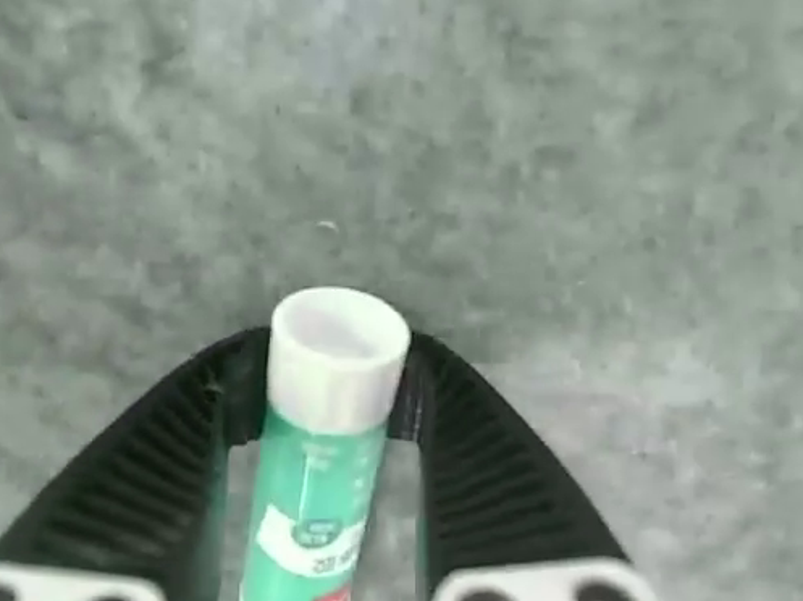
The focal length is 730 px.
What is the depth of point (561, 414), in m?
0.127
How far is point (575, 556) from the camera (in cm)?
8.2
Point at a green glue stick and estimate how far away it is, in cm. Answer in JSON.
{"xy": [338, 348], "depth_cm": 10.5}
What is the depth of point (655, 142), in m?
0.104
